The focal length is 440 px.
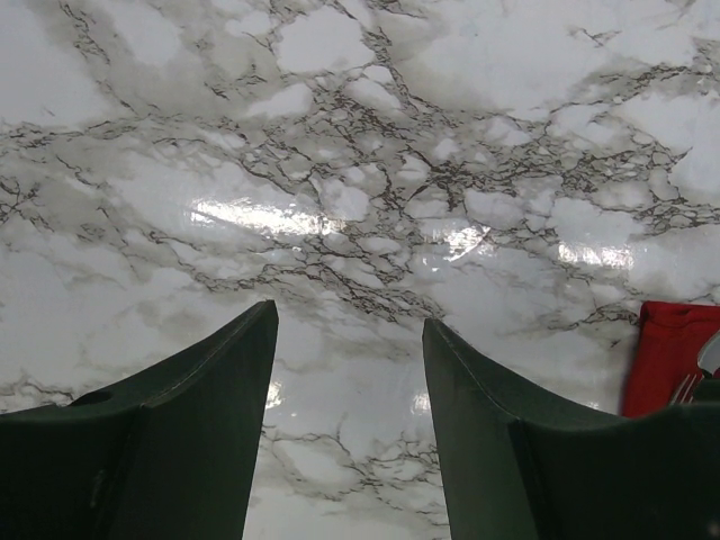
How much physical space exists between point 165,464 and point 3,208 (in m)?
0.267

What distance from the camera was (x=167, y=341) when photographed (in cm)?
26.8

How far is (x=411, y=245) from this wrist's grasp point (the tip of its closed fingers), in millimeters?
138

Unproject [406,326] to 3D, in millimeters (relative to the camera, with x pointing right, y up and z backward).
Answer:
(28, -33, -280)

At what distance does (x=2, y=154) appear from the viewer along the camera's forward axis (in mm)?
254

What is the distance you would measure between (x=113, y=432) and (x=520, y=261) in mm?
264

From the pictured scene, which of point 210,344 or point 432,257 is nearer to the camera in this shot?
point 210,344

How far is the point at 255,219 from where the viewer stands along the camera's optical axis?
0.268m

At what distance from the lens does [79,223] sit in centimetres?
26.0

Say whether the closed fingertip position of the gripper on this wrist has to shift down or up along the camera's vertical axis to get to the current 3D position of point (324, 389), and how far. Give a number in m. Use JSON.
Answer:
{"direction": "down", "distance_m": 0.053}

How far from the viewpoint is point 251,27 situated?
0.859 ft

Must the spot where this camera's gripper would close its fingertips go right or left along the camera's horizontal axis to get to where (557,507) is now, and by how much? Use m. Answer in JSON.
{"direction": "right", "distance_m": 0.030}

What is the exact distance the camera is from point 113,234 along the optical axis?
26.2 centimetres

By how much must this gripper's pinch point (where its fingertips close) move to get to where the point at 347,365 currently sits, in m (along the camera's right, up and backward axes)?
(-0.004, -0.038, -0.129)

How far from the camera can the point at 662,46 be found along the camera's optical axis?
284 millimetres

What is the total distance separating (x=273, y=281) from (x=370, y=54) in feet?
0.497

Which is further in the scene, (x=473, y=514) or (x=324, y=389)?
(x=324, y=389)

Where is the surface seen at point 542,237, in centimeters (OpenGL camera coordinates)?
(11.6, 2.4, -28.4)

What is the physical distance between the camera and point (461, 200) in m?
0.278

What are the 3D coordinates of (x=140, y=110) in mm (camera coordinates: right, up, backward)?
(-132, 98, -259)

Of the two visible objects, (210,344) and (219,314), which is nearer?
(210,344)

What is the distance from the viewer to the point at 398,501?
0.286 metres

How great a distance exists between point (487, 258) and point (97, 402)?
24.2 cm

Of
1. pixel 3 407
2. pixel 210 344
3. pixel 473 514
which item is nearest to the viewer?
pixel 473 514

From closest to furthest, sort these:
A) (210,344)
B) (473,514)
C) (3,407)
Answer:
1. (473,514)
2. (210,344)
3. (3,407)

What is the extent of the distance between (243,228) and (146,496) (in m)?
0.215

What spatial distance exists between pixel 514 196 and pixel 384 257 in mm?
93
